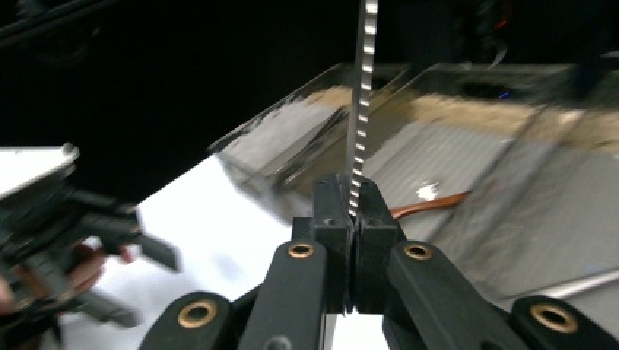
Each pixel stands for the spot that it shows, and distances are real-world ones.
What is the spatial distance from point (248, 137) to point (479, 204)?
13.09 inches

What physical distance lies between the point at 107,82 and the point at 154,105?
0.358 feet

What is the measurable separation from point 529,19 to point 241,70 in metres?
1.32

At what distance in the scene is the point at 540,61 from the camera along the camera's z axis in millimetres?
1404

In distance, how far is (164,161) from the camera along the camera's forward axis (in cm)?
84.0

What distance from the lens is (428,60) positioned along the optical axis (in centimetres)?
136.0

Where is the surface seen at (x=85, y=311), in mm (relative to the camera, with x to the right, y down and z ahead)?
(-152, 93, 214)

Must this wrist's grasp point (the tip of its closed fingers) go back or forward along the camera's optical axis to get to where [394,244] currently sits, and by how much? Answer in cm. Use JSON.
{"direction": "back", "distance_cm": 4.0}

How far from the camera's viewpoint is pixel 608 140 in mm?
304

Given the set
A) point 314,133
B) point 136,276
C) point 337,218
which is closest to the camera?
point 337,218

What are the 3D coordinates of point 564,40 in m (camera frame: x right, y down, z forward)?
(1.013, -0.536, 1.251)

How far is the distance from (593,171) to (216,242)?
1.317ft

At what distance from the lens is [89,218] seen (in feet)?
0.85

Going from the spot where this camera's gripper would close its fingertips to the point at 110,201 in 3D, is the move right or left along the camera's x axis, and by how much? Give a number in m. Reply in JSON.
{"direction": "left", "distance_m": 0.179}

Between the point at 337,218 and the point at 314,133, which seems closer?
the point at 337,218

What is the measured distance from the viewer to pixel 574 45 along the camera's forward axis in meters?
1.22

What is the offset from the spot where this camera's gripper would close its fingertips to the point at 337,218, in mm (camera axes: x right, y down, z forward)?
(-2, 4, -34)

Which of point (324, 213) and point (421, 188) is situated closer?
point (324, 213)

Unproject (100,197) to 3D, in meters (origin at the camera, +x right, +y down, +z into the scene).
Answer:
(-0.180, 0.020, 0.271)

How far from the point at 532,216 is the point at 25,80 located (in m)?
0.87

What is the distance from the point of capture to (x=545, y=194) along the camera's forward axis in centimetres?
25.1

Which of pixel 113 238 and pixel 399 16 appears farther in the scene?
pixel 399 16

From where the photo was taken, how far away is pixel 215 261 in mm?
371

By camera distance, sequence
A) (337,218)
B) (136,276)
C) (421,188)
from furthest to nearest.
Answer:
(136,276)
(421,188)
(337,218)

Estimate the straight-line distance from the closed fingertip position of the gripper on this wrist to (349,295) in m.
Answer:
0.04

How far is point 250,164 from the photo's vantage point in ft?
1.61

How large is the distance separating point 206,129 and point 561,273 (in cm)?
83.3
